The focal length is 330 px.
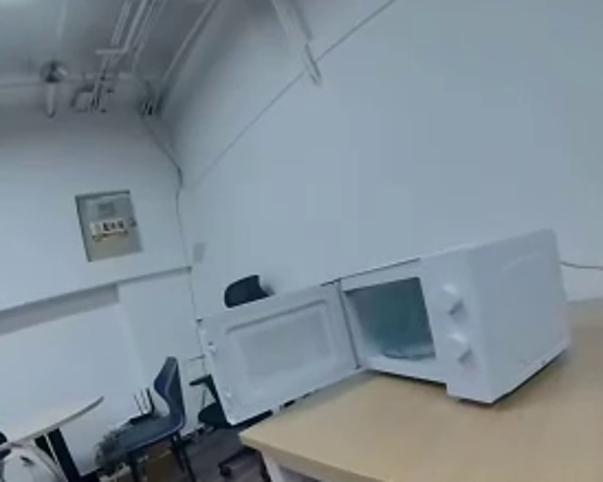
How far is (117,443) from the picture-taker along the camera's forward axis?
75.79 inches

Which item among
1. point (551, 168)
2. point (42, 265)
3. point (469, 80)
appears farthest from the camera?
point (42, 265)

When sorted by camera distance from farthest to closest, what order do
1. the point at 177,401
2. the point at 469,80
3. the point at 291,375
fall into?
the point at 177,401 > the point at 469,80 > the point at 291,375

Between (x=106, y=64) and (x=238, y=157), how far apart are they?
144.3 cm

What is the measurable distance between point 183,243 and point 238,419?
2.626m

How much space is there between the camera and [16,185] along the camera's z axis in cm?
236.2

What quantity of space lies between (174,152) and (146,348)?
1866 millimetres

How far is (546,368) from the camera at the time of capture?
0.512m

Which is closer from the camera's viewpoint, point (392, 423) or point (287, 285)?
point (392, 423)

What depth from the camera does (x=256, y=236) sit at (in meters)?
2.375

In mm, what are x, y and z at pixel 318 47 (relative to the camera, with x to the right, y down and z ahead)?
(84, -1083, 1818)

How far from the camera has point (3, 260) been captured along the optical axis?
215.6 centimetres

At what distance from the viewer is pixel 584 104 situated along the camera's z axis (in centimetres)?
94.2

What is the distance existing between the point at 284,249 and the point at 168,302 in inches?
53.88

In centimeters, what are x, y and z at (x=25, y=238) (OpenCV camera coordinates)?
(-221.2, -13.2, 230.0)

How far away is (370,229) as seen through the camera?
5.451 feet

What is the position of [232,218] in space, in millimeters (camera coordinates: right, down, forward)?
(-529, -177, 2580)

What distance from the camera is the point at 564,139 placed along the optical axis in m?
1.005

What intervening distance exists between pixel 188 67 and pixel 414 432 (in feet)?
10.483

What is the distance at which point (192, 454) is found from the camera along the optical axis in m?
2.183

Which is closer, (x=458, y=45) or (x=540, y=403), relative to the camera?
(x=540, y=403)

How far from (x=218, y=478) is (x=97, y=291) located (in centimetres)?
180.4

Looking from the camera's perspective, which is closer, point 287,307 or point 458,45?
point 287,307
